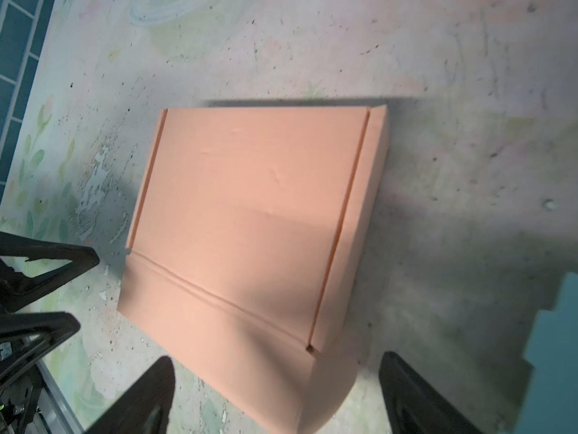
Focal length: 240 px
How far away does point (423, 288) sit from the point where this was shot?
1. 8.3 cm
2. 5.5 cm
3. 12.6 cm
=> 3
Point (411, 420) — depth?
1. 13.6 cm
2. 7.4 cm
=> 2
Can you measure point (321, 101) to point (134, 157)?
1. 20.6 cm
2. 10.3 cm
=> 1
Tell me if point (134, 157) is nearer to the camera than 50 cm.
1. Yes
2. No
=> 1
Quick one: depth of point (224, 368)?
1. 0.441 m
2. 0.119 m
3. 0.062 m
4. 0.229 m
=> 2
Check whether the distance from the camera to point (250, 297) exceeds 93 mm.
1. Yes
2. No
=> 1
